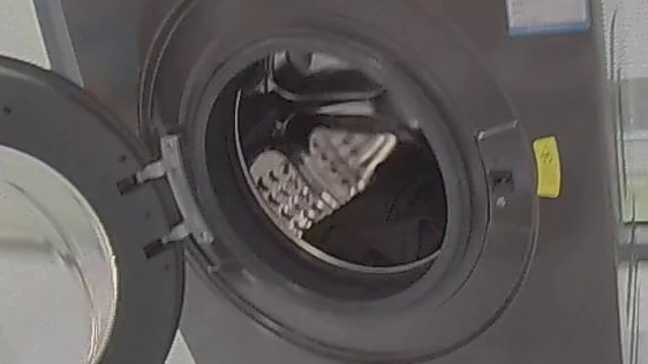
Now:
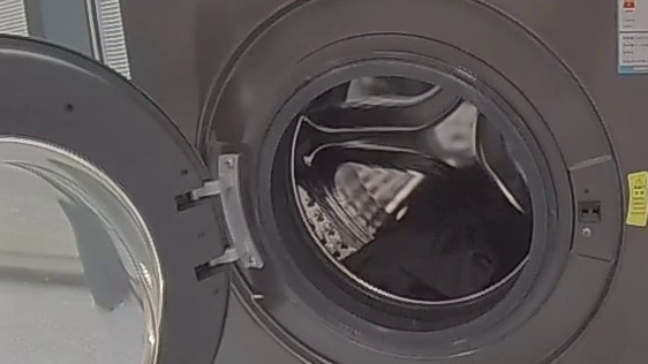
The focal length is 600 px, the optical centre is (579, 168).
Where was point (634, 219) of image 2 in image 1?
[546, 189]
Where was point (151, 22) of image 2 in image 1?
[88, 16]
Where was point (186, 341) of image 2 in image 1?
[141, 315]
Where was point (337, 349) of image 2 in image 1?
[289, 317]
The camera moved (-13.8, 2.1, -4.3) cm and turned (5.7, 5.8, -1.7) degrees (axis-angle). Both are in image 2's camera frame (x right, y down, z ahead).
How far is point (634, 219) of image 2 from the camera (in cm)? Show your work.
Match in image 1: (546, 189)
Lens distortion: small
Without the rotation = (546, 189) rotated by (-5.7, -5.8, 1.7) degrees = (482, 248)
Disparity in x = 482 - 634 = -152 px
Pixels from centre = 482 - 579 = -97 px
Depth = (focal length · move right - pixels from centre · move ahead) / disparity = (600 · (-13.8) - (-97) · (-4.3)) / (-152) = (-8280 - 417.1) / (-152) = -8697.1 / (-152) = 57.2 cm
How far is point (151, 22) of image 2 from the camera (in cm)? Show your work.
Match in image 1: (88, 16)
Lens distortion: too large to triangulate
Depth ≈ 52.5 cm
